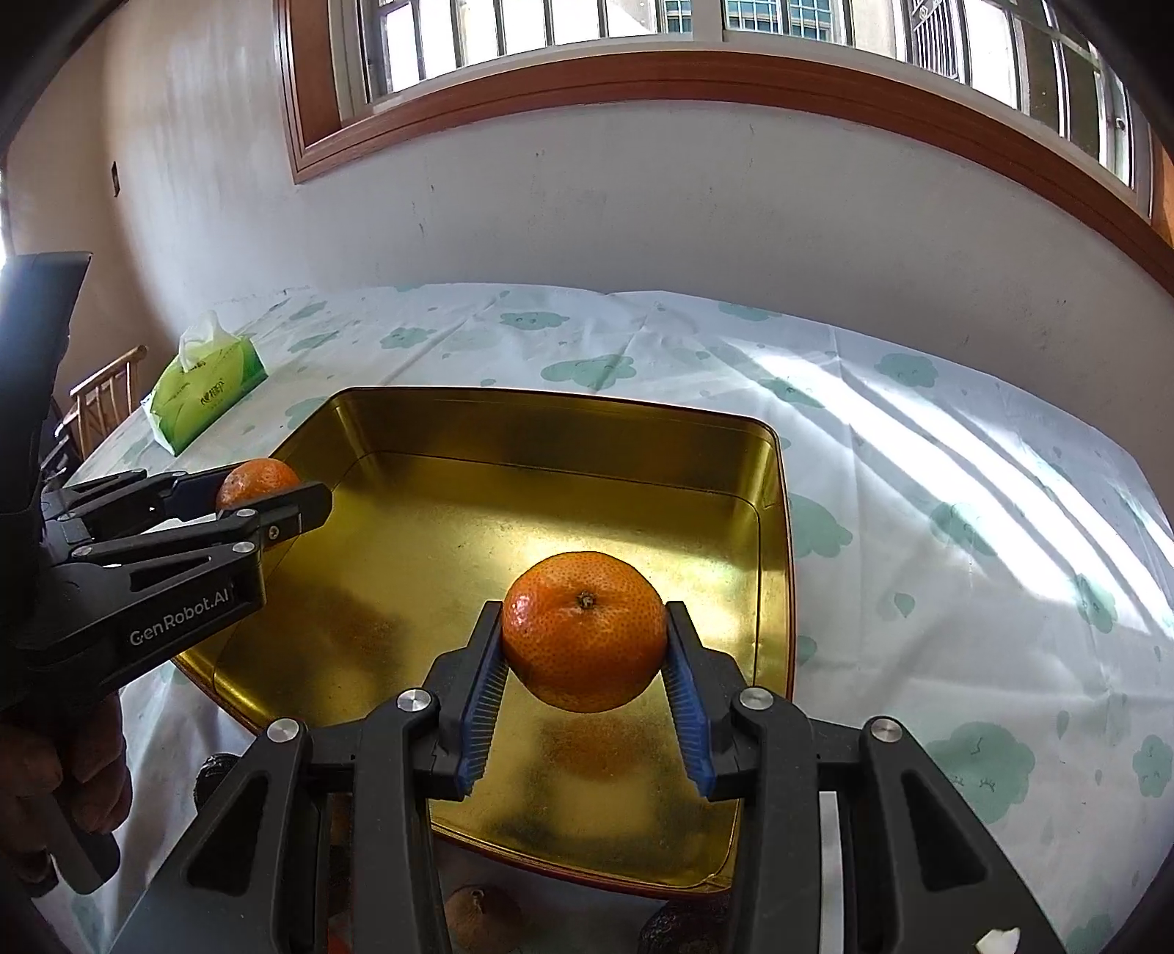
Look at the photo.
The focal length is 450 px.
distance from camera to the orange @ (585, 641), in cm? 9.5 cm
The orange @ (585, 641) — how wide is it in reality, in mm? 38 mm
